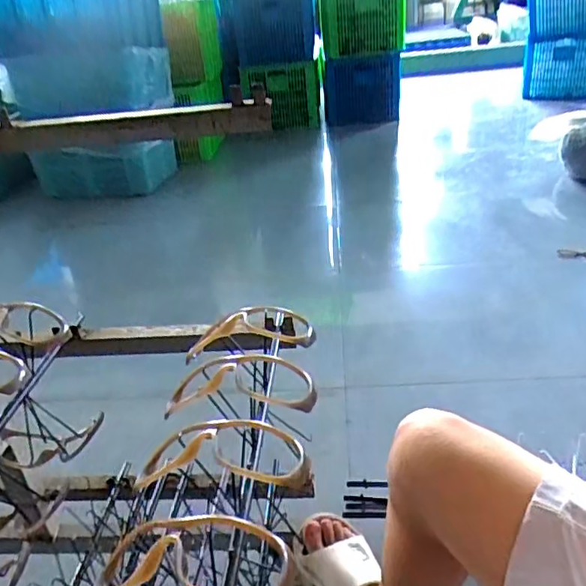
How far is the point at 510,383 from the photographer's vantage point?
3.855 ft

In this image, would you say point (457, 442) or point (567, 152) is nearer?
point (457, 442)

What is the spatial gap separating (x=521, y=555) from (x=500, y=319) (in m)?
1.018

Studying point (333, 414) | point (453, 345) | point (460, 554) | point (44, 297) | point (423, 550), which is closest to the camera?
point (460, 554)

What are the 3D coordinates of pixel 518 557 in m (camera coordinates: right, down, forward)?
(0.166, 0.194, 0.420)

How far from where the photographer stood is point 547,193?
219.2cm

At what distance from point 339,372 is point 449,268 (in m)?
0.613

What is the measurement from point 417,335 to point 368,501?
0.539 m

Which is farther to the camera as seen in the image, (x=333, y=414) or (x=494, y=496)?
(x=333, y=414)

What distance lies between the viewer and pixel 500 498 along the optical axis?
448 mm

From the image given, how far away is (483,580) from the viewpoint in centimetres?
45.2

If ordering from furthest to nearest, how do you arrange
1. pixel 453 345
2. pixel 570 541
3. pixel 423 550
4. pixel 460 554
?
pixel 453 345
pixel 423 550
pixel 460 554
pixel 570 541

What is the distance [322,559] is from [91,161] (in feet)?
5.280

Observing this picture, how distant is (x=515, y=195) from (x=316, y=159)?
776 millimetres

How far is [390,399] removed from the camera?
1139 mm

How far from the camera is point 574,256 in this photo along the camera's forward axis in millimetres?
1681

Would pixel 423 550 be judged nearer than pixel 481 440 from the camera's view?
No

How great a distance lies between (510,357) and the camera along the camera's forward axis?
120.3 cm

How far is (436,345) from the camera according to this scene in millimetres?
1281

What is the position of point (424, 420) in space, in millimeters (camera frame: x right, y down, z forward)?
(113, 110, 495)

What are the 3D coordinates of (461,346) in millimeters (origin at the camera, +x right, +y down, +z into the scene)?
(371, 118, 1264)

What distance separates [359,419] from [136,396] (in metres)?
0.461

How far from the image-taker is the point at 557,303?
1460mm
